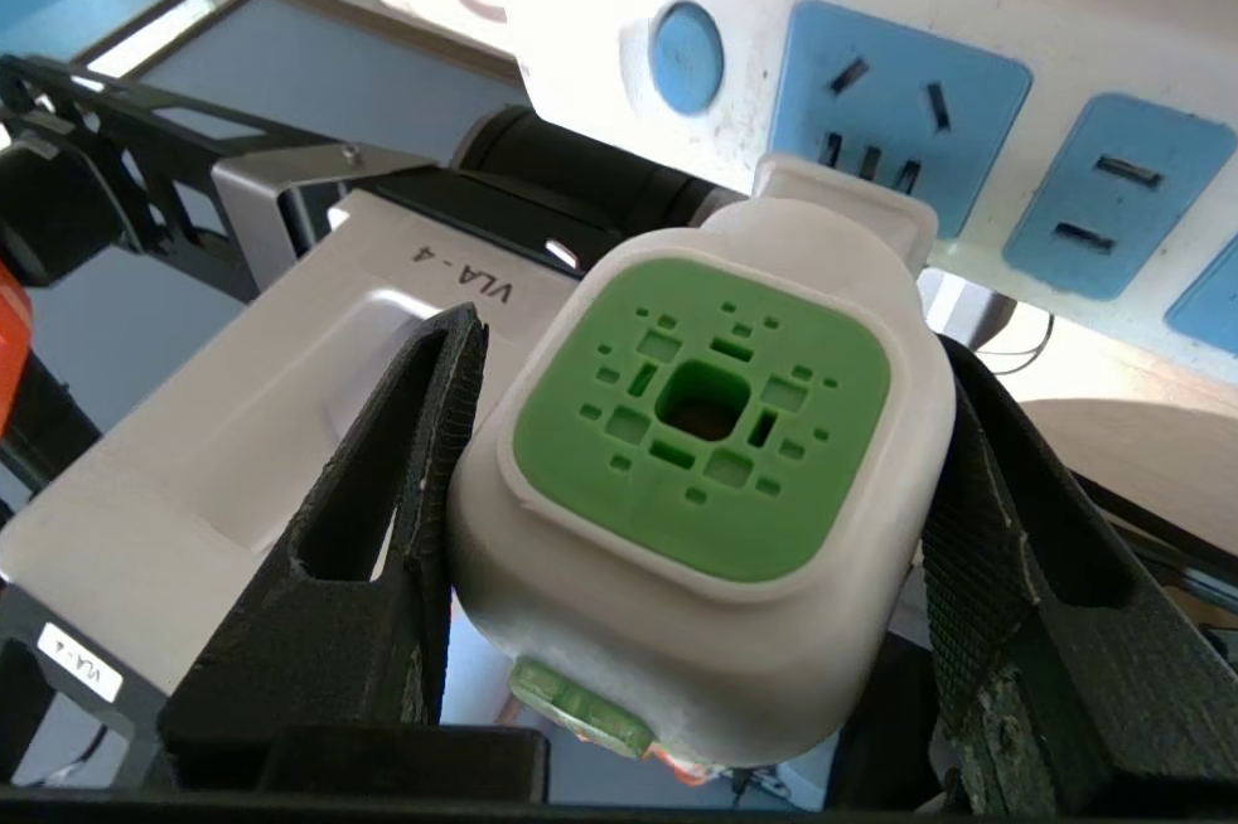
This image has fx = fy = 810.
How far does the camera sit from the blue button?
Approx. 144 millimeters
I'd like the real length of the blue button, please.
Approx. 20 millimeters
